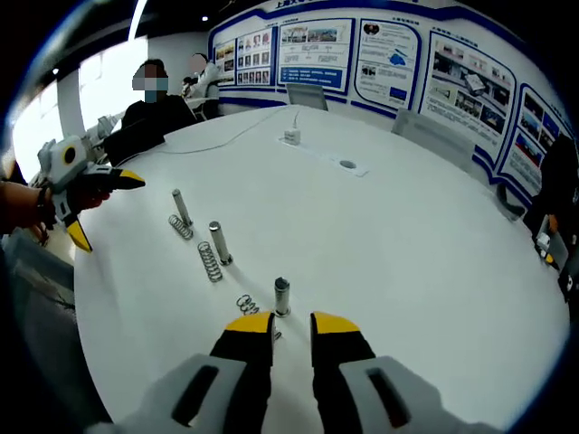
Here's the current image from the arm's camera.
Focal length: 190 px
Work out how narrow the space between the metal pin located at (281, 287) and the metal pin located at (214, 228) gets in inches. 3.0 inches
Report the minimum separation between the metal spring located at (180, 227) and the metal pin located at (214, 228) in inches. 2.4 inches
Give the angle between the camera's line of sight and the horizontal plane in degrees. 42°
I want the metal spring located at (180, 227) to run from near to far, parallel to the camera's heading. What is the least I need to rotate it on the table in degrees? 58°
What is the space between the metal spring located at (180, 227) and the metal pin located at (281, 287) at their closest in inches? 5.8 inches
